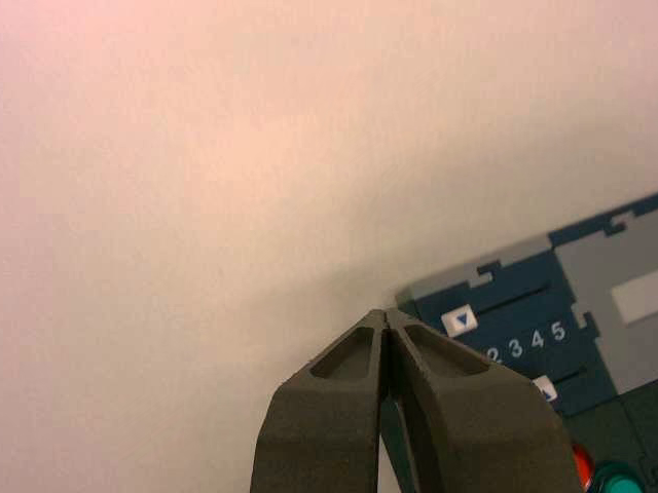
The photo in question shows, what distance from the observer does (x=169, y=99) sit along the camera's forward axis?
0.404 metres

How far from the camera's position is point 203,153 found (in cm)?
39.3

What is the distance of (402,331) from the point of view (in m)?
0.115

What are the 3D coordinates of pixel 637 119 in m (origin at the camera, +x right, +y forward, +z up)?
(0.282, 0.388, 0.116)

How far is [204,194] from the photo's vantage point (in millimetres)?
386

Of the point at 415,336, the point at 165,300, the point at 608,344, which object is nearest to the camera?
the point at 415,336

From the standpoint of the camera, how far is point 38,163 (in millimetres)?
396

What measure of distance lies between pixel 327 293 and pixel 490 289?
0.138 meters

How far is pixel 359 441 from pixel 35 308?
1.266 ft

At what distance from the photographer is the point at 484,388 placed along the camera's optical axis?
0.264ft

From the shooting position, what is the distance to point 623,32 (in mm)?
406

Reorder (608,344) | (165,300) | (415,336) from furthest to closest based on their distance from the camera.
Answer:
1. (165,300)
2. (608,344)
3. (415,336)

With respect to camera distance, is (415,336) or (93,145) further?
(93,145)

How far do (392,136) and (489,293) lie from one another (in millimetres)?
179

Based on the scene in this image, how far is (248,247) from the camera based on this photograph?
0.375m

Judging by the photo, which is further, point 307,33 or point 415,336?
point 307,33

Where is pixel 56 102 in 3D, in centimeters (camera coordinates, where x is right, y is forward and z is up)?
(-24.1, 40.7, 12.8)

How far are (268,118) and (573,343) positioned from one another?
0.299 metres

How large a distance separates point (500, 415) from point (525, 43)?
0.430 metres

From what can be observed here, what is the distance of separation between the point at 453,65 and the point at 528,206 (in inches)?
5.83

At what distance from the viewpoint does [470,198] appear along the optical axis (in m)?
0.378

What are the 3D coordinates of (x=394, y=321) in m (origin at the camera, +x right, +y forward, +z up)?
(0.018, 0.124, -0.021)

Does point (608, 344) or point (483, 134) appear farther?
point (483, 134)
